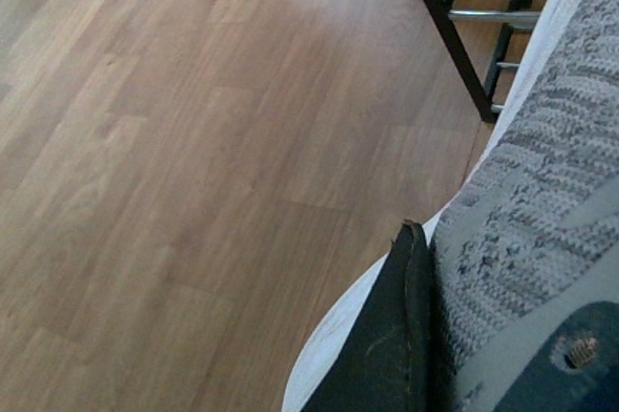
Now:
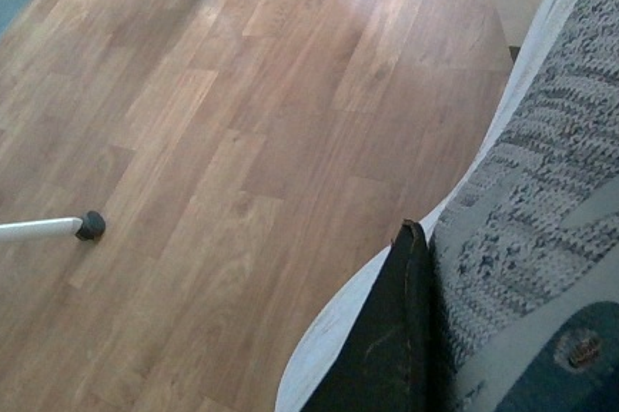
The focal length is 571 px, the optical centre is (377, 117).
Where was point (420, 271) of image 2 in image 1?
on the gripper
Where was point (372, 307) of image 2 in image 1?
on the gripper
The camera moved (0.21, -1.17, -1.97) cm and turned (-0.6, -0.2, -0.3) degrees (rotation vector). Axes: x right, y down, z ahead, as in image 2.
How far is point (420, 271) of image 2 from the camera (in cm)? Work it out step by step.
Match in image 1: it moves with the camera, so can't triangulate
Estimated depth ≈ 8.3 cm
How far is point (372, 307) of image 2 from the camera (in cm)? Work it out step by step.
Match in image 1: it moves with the camera, so can't triangulate
Estimated depth ≈ 7.7 cm
